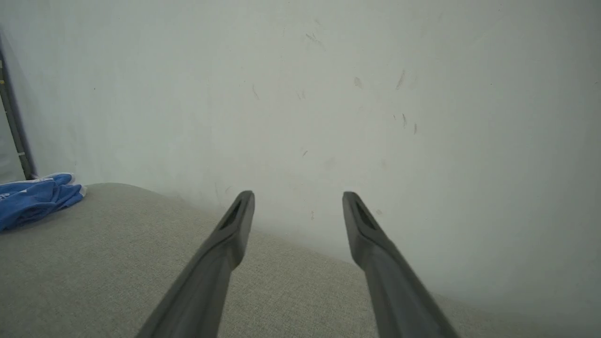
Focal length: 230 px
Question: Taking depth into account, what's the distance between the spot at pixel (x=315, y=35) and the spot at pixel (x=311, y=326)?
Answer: 15.3 inches

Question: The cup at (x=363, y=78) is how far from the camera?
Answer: not in the image

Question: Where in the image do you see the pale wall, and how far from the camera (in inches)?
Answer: (x=328, y=94), 14.8 inches

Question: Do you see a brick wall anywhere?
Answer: no

